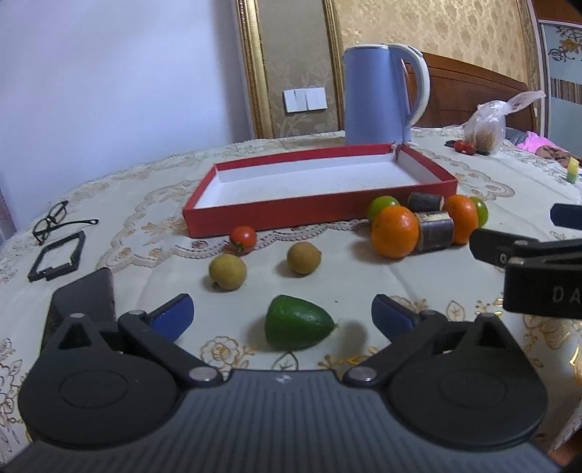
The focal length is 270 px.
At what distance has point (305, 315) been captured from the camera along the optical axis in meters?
0.14

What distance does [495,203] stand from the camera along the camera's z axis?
0.902 feet

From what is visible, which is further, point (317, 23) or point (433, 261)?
point (317, 23)

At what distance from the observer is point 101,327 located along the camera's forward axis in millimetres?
77

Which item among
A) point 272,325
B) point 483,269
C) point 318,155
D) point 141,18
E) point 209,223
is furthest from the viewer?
point 141,18

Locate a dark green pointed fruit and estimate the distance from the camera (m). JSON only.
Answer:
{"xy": [298, 323], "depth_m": 0.140}

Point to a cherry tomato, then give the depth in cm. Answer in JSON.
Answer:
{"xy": [243, 238], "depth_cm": 24.3}

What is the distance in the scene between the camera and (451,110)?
3.755ft

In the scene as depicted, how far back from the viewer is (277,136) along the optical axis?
100.4 centimetres

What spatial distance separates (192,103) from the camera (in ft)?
3.05

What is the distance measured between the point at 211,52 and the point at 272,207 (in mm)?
935

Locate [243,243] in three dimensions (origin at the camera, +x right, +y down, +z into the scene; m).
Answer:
(-0.036, 0.012, 0.242)

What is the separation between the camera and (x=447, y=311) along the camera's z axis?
154mm

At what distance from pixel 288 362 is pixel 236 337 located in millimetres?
40

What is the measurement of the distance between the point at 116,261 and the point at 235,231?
0.15m

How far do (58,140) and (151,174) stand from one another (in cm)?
67.9

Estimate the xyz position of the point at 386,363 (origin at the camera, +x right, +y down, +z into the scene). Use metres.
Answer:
(0.028, 0.036, 0.063)

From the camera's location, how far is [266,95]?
35.93 inches

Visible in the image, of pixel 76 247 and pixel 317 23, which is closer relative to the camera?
pixel 76 247
